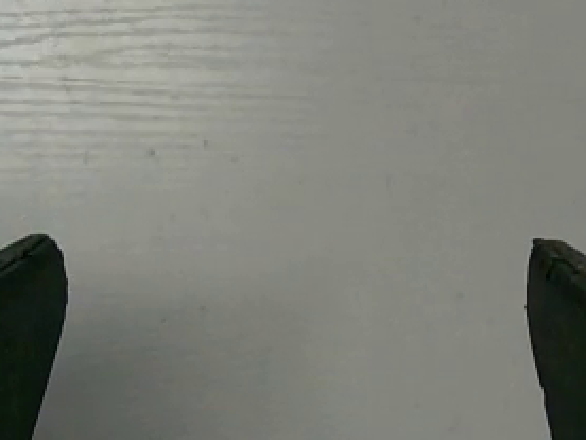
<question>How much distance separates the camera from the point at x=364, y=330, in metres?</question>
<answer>Estimated at 0.311 m.</answer>
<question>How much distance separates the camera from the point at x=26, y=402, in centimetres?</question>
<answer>13.6 cm or so.</answer>
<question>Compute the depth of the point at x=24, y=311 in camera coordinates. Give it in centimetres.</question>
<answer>Roughly 13.4 cm.</answer>
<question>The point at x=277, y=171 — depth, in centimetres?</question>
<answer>The depth is 29.4 cm.</answer>
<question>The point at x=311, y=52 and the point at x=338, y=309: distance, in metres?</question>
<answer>Close to 0.093 m.</answer>
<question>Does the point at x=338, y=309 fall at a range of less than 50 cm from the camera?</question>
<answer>Yes</answer>
